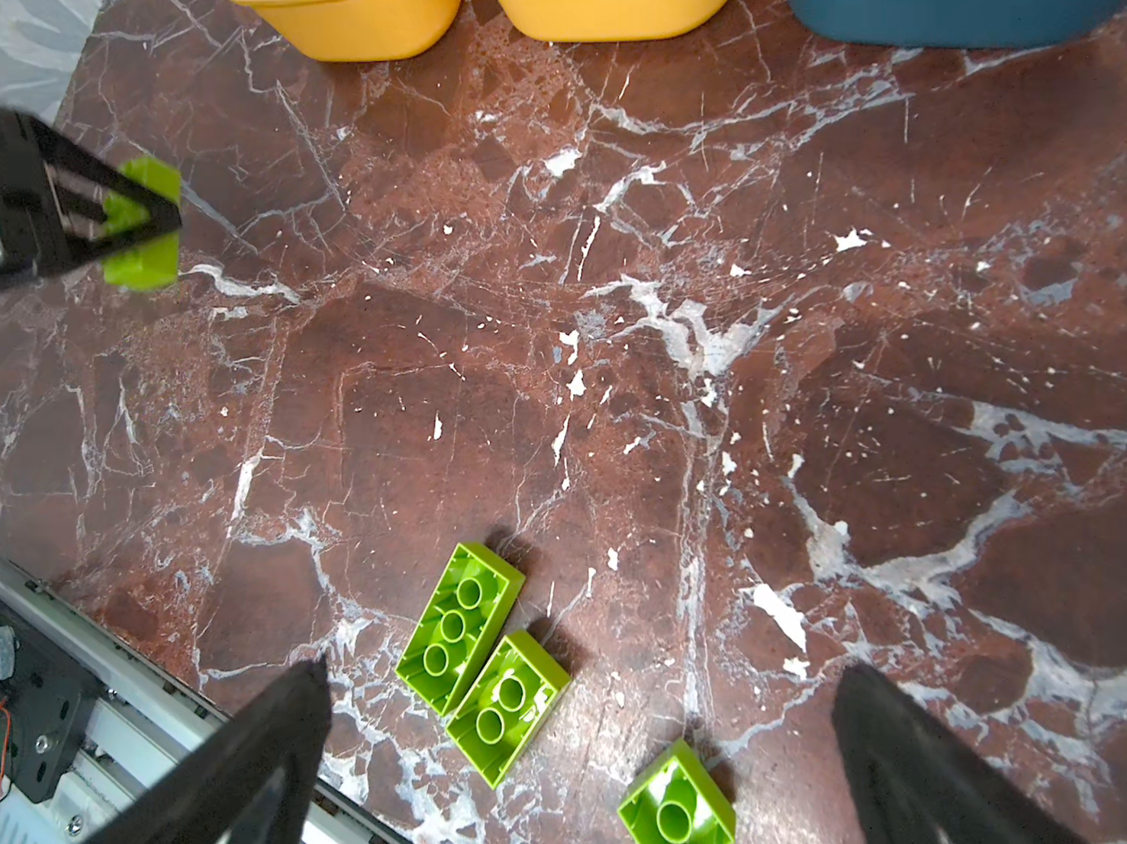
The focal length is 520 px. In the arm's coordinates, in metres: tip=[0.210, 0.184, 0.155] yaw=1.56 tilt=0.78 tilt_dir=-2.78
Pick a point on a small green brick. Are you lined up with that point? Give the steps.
Small green brick: pixel (678, 803)
Where the gripper would land if lowered vertically: (682, 596)
Gap right in the picture ≈ -0.001 m
Gap up in the picture ≈ -0.067 m
Picture right, in the arm's axes = (cos(yaw), sin(yaw)) = (cos(1.56), sin(1.56)) = (0.011, 1.000)
Picture up, in the arm's axes = (-sin(yaw), cos(yaw)) = (-1.000, 0.011)
Move = gap right × picture right + gap up × picture up = -0.001 × (0.011, 1.000) + (-0.067) × (-1.000, 0.011) = (0.067, -0.002) m
Goal = tip + move = (0.210, 0.184) + (0.067, -0.002) = (0.277, 0.182) m
Distance to move = √(0.067² + (-0.002)²) = 0.067 m
Lined up (within 0.02 m)? 0.067 ≥ 0.02, so no
